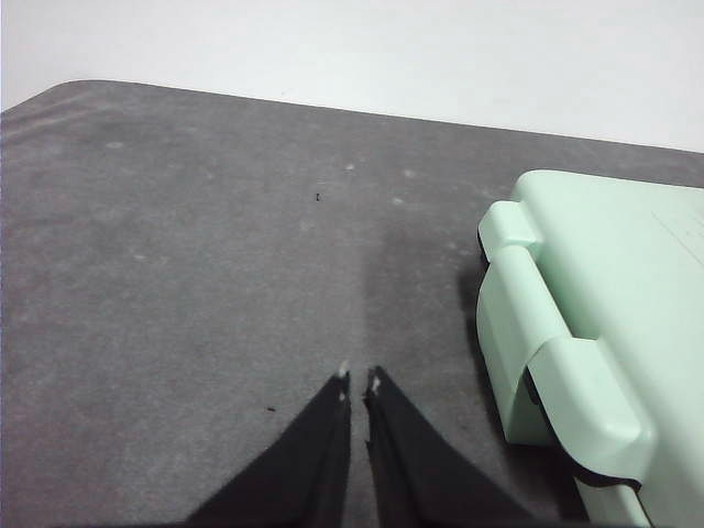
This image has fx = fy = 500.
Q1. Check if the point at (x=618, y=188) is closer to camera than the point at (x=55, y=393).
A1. no

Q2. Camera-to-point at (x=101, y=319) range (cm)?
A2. 29.8 centimeters

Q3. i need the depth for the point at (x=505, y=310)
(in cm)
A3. 25.0 centimeters

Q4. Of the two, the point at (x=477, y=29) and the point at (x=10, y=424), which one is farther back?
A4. the point at (x=477, y=29)

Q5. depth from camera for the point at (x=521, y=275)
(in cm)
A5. 25.3 centimeters

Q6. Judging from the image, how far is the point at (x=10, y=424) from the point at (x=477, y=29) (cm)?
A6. 63.2 centimeters

